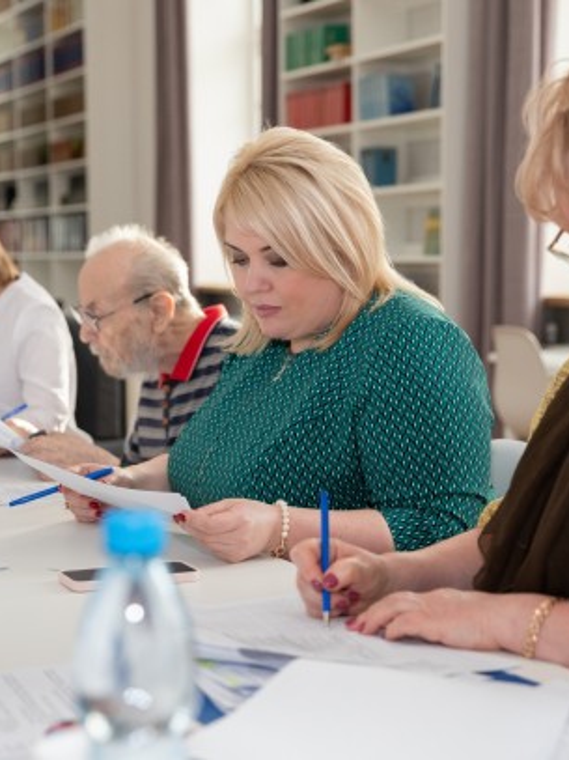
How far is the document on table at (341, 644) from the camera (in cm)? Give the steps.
Edges: (194, 623), (517, 661)
Real size ≈ 32.9 cm
Size in the image = √((517 - 194)² + (661 - 623)²) = 325 px
Focal length ≈ 1270 px
Depth = focal length · real size / size in the image = 1270 · 32.9 / 325 = 128.6 cm
